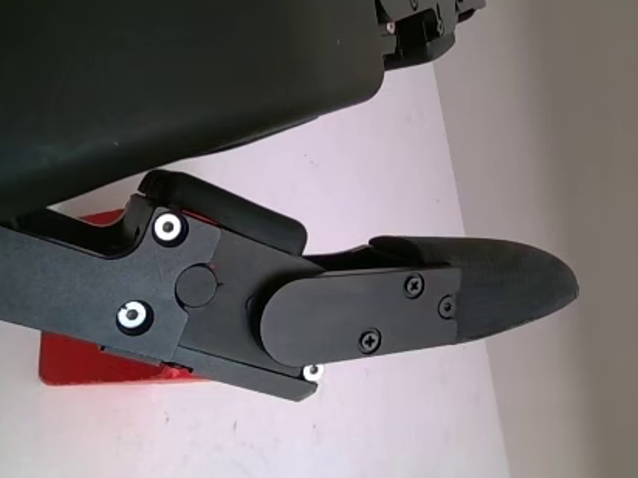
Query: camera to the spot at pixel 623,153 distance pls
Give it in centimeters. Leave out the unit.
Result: 48.7
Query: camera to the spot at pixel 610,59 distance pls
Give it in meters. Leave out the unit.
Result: 0.472
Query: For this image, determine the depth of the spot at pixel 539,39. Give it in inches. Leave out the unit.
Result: 19.6
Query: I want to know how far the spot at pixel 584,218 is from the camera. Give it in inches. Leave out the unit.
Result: 20.4
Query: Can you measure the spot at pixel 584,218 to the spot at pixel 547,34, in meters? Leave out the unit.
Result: 0.159
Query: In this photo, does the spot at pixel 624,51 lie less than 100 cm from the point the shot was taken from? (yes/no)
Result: Yes.
